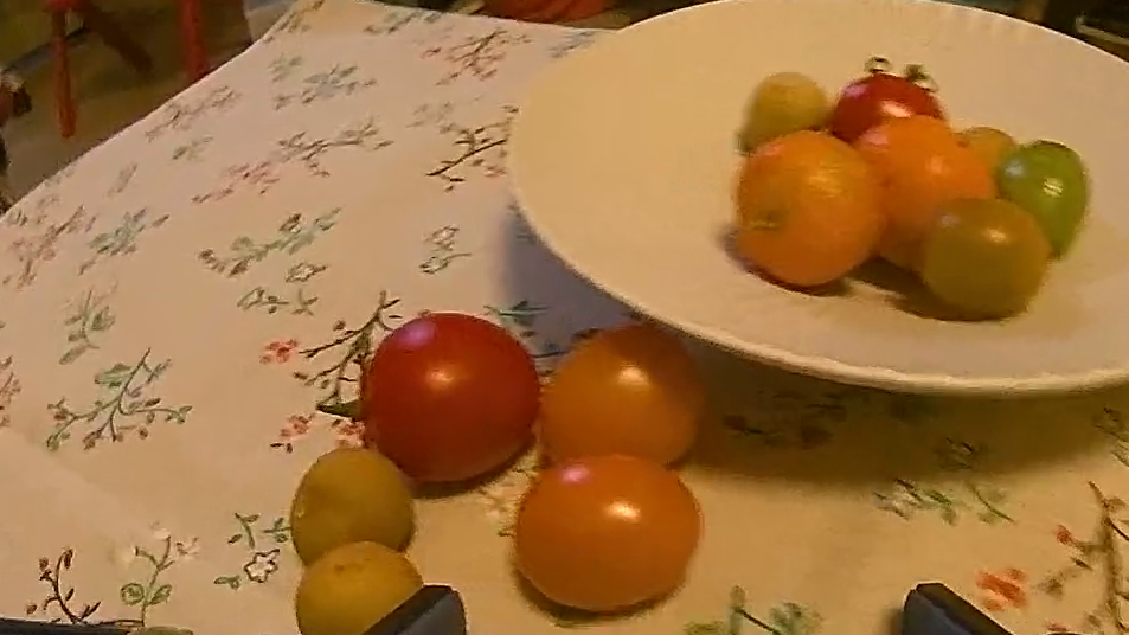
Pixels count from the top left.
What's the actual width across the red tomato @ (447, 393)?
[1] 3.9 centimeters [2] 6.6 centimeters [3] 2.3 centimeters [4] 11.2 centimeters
[1] 3.9 centimeters
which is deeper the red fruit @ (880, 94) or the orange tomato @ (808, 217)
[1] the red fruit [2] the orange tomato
[1] the red fruit
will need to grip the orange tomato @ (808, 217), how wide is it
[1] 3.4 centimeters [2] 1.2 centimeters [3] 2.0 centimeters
[1] 3.4 centimeters
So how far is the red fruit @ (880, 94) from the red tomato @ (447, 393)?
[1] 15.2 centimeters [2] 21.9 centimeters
[1] 15.2 centimeters
